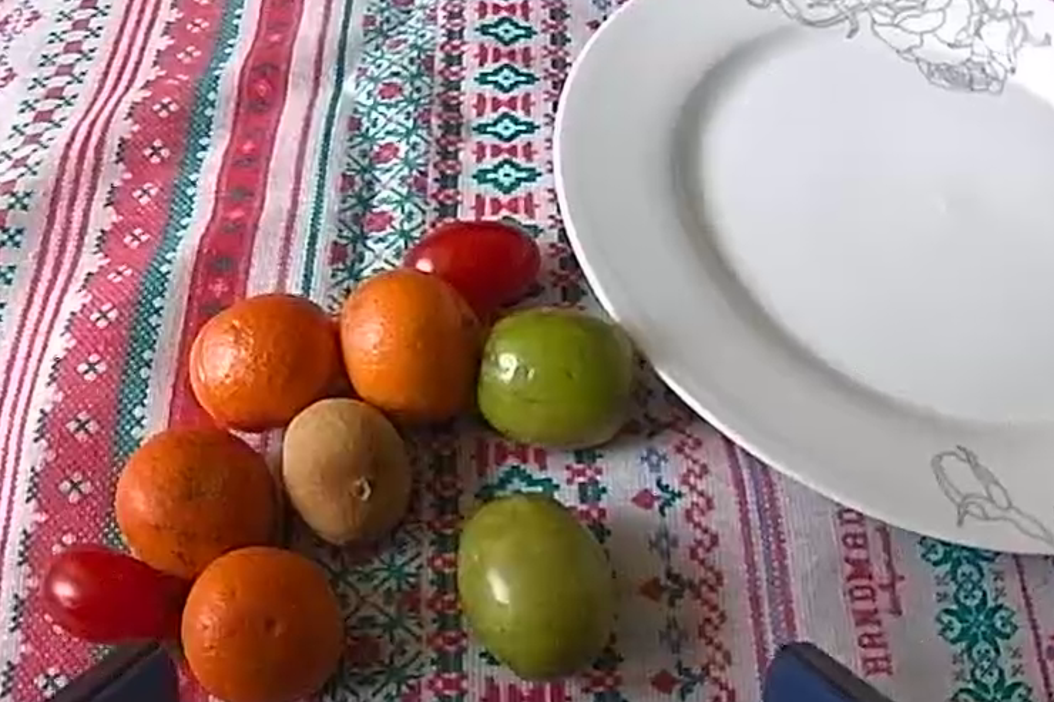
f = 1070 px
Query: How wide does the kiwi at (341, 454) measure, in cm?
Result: 2.5 cm
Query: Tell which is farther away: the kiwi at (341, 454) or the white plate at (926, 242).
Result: The white plate
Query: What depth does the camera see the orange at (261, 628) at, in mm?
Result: 181 mm
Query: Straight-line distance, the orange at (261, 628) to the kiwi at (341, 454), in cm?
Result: 3.8 cm
